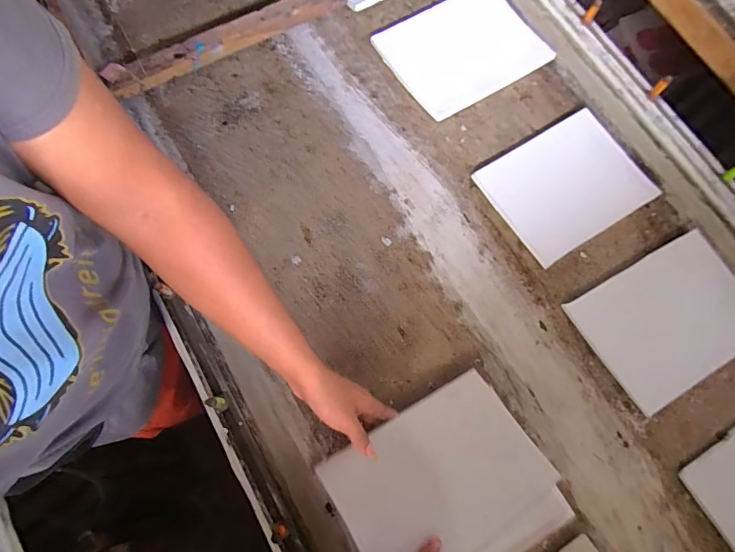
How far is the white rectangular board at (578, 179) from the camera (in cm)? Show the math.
Opposite edges: (505, 223), (621, 148)
Actual size ≈ 24.4 cm
Apparent size = √((621 − 505)² + (223 − 148)²) = 138 px
Focal length ≈ 410 px
Depth = focal length × actual size / apparent size = 410 × 24.4 / 138 = 72.5 cm
